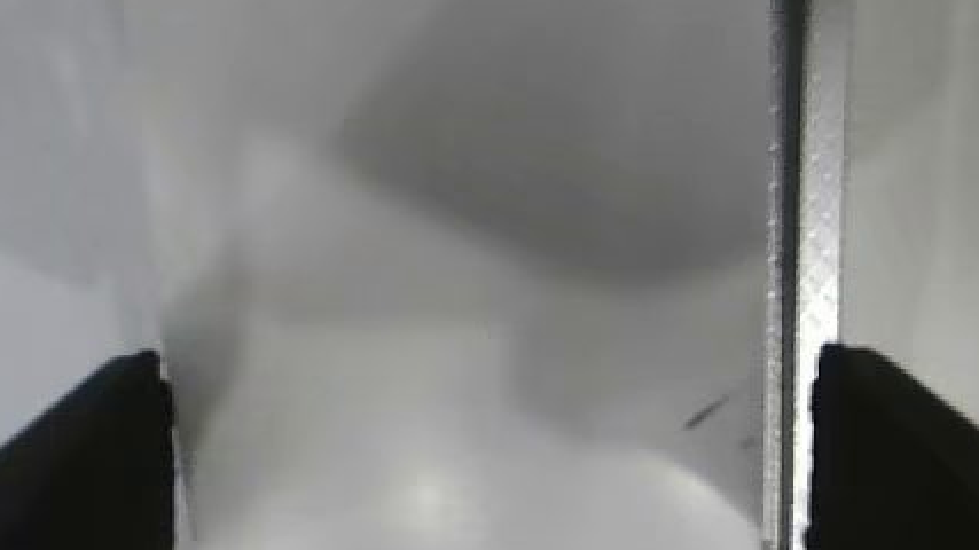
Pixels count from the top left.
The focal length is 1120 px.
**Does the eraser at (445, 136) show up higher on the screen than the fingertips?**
Yes.

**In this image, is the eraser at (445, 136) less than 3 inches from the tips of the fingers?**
Yes.

